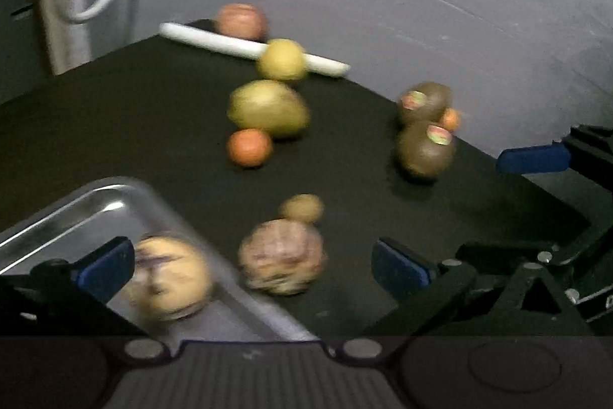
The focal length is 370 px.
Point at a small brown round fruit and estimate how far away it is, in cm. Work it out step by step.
Pixel: (237, 20)
Opposite edges: (216, 16), (267, 25)
Size in the image = √((267 − 216)² + (25 − 16)²) = 52 px
Actual size ≈ 6.9 cm
Distance from the camera = focal length × actual size ÷ size in the image = 370 × 6.9 ÷ 52 = 49.1 cm
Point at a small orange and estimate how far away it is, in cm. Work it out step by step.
Pixel: (250, 144)
Opposite edges: (227, 148), (271, 148)
Size in the image = 271 − 227 = 44 px
Actual size ≈ 3.7 cm
Distance from the camera = focal length × actual size ÷ size in the image = 370 × 3.7 ÷ 44 = 31.1 cm
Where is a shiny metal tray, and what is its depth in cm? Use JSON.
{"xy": [108, 208], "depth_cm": 27.1}
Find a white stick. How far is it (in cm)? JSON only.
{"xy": [192, 36], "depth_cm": 47.0}
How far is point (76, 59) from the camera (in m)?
0.69
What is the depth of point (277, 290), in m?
0.22
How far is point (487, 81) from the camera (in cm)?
35.4
